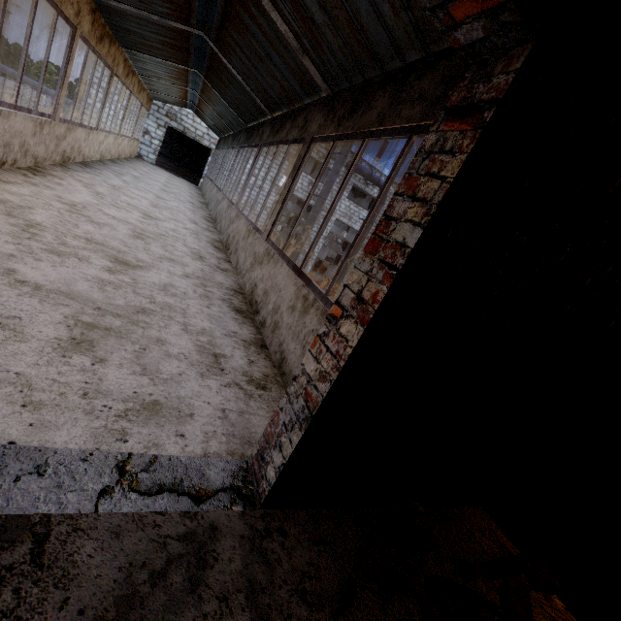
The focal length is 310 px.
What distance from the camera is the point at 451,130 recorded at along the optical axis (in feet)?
3.97

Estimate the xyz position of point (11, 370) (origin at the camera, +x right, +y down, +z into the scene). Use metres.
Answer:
(-1.56, 0.31, 1.62)

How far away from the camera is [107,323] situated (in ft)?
7.76

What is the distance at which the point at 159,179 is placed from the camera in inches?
493

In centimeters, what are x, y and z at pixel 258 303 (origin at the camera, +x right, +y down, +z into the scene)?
(-66, -9, 397)

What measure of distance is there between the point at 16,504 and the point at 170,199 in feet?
31.1

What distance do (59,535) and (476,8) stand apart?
90.3 inches

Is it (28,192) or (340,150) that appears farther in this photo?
(340,150)

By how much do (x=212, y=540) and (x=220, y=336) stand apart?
1.92m

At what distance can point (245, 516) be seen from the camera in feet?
4.91

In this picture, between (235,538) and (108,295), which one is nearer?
(235,538)

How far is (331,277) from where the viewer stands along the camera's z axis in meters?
27.6

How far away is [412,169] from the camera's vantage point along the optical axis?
134cm

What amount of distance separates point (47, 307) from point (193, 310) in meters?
1.25

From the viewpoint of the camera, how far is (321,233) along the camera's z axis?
3164 millimetres

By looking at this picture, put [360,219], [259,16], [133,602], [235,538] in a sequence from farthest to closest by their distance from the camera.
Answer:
[360,219]
[259,16]
[235,538]
[133,602]

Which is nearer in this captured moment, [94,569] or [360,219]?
[94,569]

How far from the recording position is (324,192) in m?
19.5

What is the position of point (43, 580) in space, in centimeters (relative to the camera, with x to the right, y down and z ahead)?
(-85, 86, 99)

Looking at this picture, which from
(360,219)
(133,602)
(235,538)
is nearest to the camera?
(133,602)

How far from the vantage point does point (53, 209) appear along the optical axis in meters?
3.98

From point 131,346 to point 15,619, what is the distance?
156cm

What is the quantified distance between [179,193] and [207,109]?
156 inches
